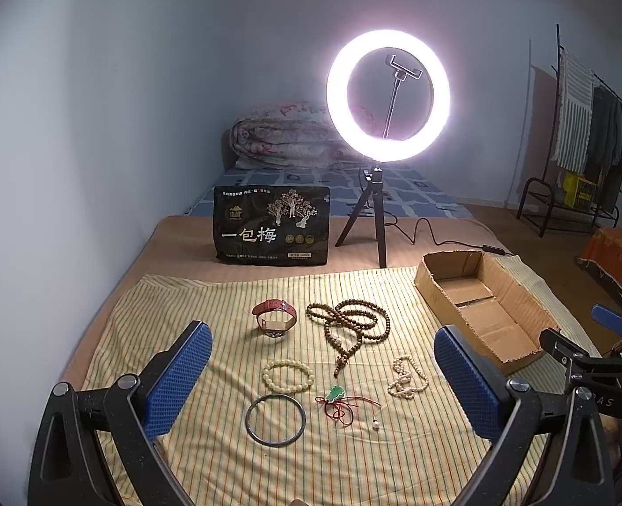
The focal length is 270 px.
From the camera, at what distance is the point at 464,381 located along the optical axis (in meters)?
0.076

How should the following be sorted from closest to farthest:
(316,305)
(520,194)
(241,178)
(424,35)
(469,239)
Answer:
1. (316,305)
2. (469,239)
3. (241,178)
4. (424,35)
5. (520,194)

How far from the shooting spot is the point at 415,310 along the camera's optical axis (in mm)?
434

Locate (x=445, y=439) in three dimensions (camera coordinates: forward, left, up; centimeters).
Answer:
(23.5, -15.5, -22.0)

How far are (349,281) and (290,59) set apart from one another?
1.492 meters

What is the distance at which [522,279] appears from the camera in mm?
485

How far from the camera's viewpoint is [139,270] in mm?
492

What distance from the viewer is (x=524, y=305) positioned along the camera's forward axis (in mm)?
370

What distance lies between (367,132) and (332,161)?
0.841m

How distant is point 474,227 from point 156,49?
1.062m

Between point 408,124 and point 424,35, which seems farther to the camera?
point 424,35

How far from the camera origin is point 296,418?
27.7cm

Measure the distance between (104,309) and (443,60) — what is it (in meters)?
2.112

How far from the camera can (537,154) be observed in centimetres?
162.4

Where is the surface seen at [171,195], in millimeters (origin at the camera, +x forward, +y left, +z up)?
(719, 416, 167)

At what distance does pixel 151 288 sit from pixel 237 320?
196mm

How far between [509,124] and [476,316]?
2.033 m

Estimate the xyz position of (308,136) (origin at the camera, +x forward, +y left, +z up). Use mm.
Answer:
(1191, 15, 544)

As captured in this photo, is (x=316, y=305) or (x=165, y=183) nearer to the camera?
(x=316, y=305)

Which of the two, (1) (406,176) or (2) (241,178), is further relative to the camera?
(1) (406,176)

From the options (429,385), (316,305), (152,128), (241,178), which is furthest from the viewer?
(241,178)

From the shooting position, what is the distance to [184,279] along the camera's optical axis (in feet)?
1.559

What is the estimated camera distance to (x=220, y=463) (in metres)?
0.215
